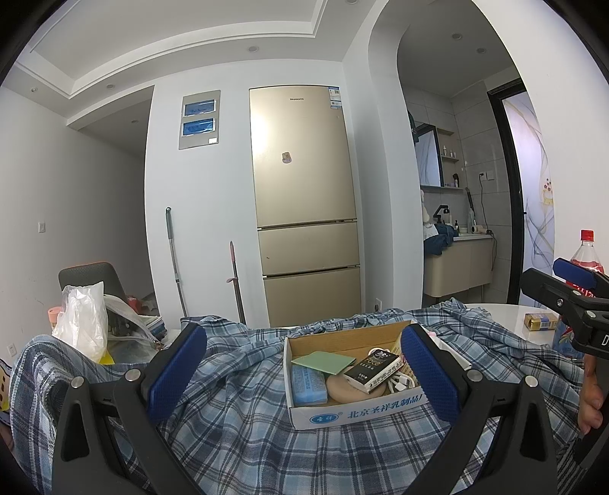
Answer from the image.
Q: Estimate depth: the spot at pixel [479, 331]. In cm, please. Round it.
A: Approx. 32 centimetres.
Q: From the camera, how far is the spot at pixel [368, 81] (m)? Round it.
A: Approx. 1.24 metres.
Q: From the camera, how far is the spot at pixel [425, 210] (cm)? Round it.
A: Approx. 138 centimetres.
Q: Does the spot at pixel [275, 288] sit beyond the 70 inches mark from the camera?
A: No.
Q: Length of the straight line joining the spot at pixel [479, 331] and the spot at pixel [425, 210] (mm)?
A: Approx. 1244 millimetres.
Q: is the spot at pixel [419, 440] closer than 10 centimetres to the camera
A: No.
